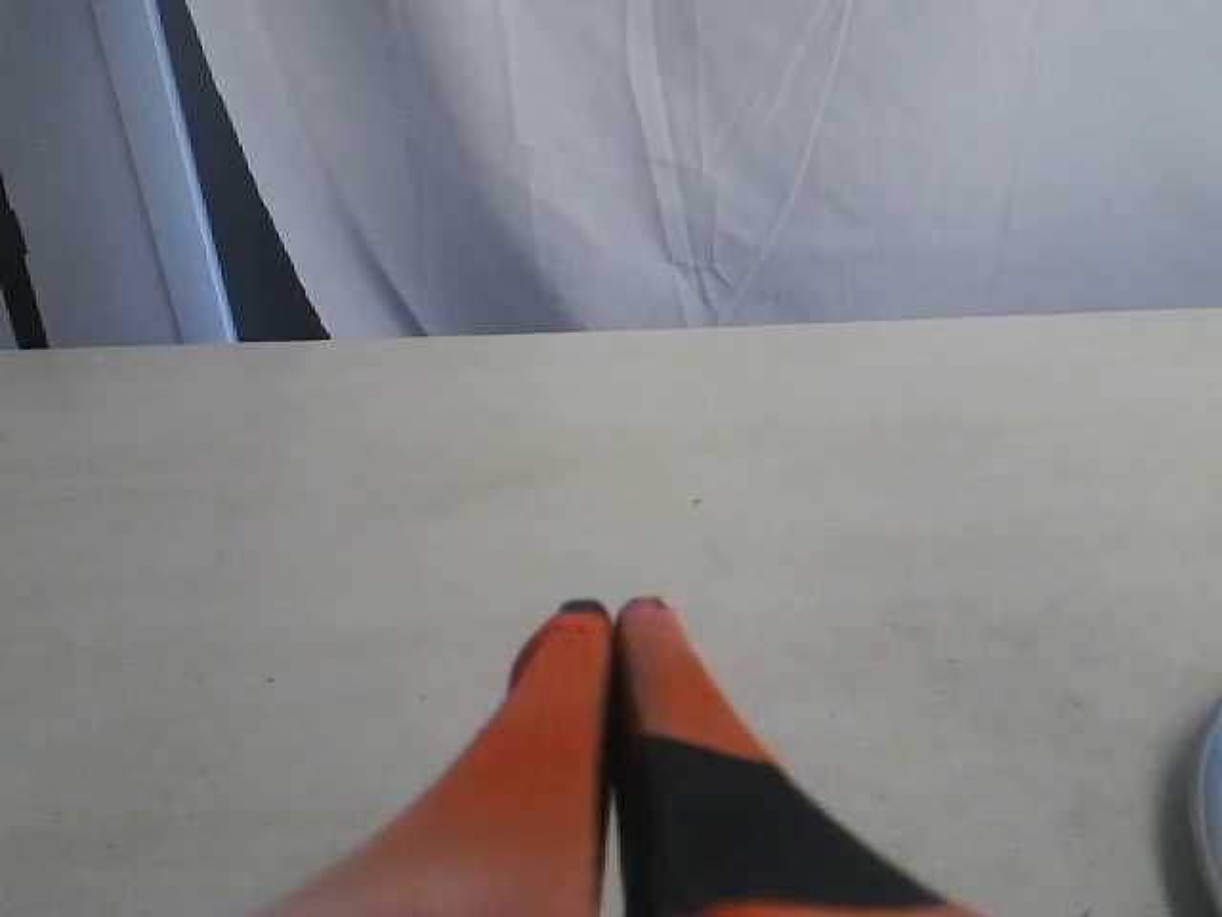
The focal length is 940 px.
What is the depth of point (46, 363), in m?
0.65
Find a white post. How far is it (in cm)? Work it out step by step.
Pixel: (172, 172)
Edges: (135, 177), (193, 163)
Span in pixels = sqrt((193 - 135)**2 + (177 - 163)**2) = 60 px
True span ~ 4.5 cm
Depth = focal length * true span / span in pixels = 940 * 4.5 / 60 = 70.5 cm
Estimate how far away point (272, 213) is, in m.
0.77
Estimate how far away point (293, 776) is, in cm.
33.5
